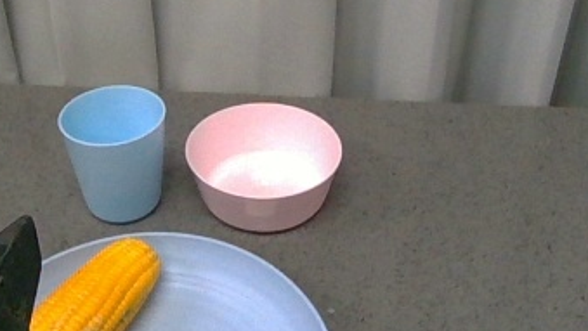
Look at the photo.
### Turn this picture through a half turn: is the corn at pixel (84, 318) then on the right or left of it?
right

### If the corn at pixel (84, 318) slid sideways at a constant speed, which way, right or left, would get it out of the photo sooner?
left

